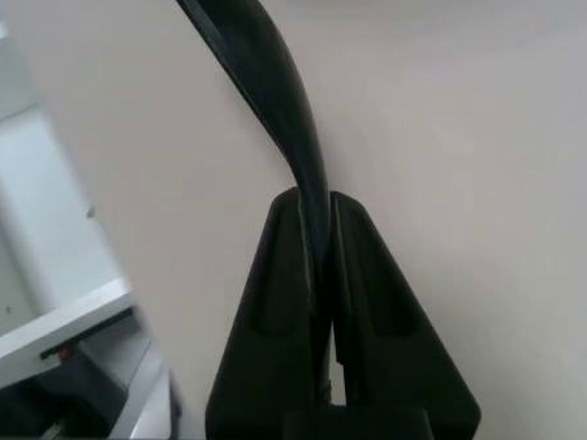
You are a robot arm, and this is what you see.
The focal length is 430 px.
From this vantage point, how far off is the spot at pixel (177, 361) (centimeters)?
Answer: 16.5 centimeters.
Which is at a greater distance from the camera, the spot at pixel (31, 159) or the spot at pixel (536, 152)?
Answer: The spot at pixel (31, 159).
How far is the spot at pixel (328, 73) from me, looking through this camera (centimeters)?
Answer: 20.0 centimeters.
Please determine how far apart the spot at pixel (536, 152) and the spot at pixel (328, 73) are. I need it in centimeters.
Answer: 11.0 centimeters.
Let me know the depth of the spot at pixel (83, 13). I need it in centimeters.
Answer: 18.3 centimeters.
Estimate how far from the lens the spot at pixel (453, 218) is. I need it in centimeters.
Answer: 19.9 centimeters.
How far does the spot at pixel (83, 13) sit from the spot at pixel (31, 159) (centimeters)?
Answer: 45.8 centimeters.
